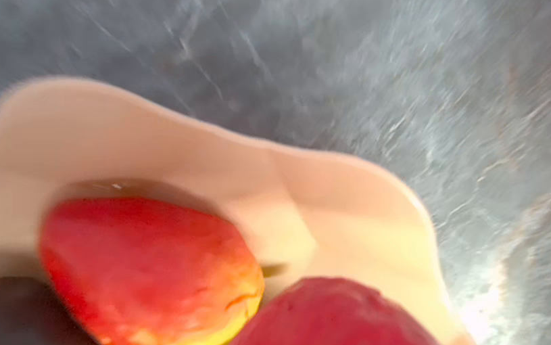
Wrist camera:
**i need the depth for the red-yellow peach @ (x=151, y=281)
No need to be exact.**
About 15 centimeters

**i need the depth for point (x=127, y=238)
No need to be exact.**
About 15 centimeters

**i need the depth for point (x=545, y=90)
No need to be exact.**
About 18 centimeters

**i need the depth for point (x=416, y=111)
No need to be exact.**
About 19 centimeters

